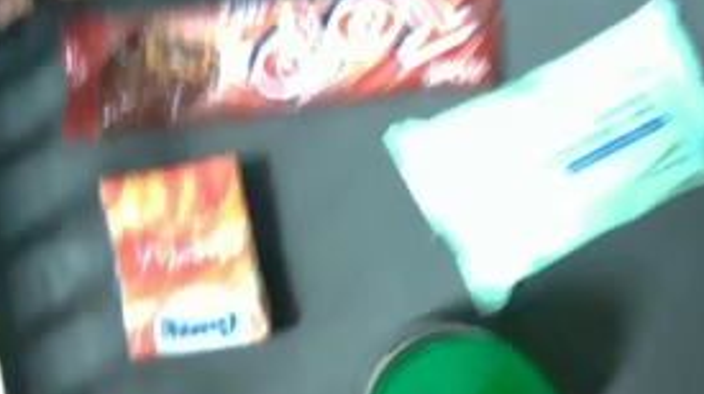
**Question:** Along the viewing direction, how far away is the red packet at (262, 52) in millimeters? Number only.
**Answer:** 329

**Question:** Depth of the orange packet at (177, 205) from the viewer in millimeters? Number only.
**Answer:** 316

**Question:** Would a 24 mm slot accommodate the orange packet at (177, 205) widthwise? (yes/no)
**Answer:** no

